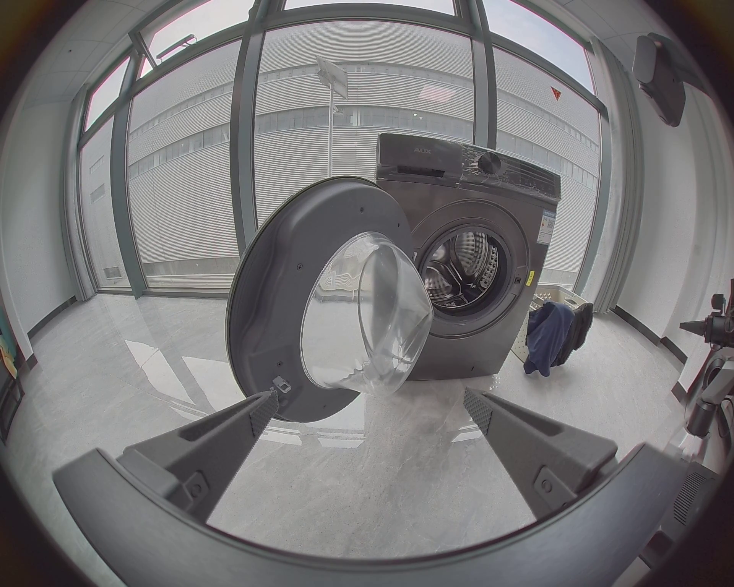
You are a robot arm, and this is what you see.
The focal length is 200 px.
- What depth does the camera see the surface at (x=334, y=289) at? A rough figure will do. Answer in a sentence.
- It's roughly 26 cm from the lens.
- What's farther from the viewpoint: the surface at (x=426, y=164) or the surface at (x=345, y=296)? Tell me briefly.
- Probably the surface at (x=426, y=164).
- hey which is further back, the surface at (x=209, y=279) or the surface at (x=309, y=389)
Answer in a sentence.
- The surface at (x=209, y=279) sits farther back.
- depth from camera for the surface at (x=341, y=444)
A rough figure will do. Answer in a sentence.
- The depth is 53 cm.
- What's the camera depth reading for the surface at (x=306, y=342)? A rough figure will do. Tell me briefly.
- Looks like 25 cm.
- how far is it the surface at (x=334, y=289) to the surface at (x=345, y=296)
A rough figure will do. Tell me briefly.
- Around 2 cm, point to point.
